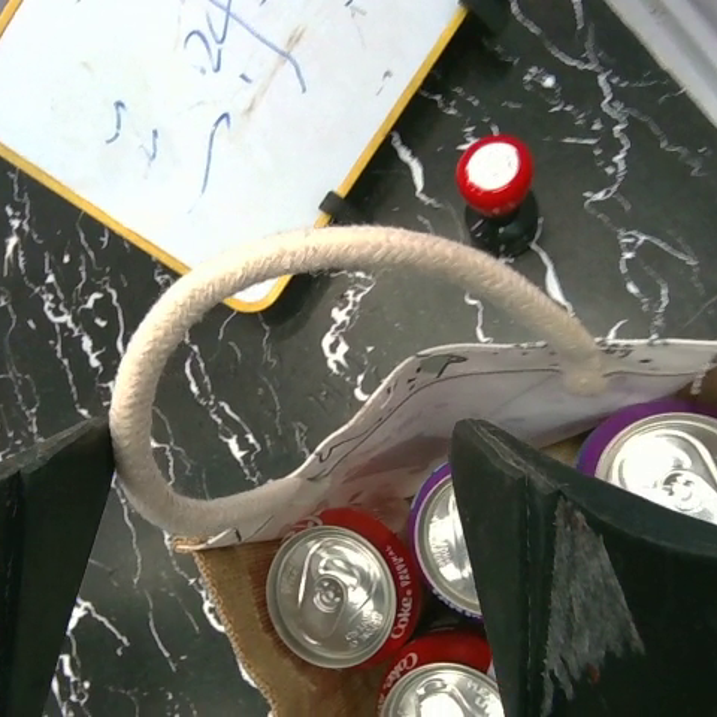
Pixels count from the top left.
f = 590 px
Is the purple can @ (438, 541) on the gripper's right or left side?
Right.
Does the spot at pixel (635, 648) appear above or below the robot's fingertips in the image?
Below.
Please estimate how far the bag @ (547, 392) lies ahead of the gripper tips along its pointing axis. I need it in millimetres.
50 millimetres.
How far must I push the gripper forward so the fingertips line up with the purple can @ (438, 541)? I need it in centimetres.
0.7 centimetres.
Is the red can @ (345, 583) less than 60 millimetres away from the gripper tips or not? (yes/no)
No.
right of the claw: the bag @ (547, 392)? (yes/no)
Yes.
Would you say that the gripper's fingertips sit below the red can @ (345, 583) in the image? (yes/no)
No.
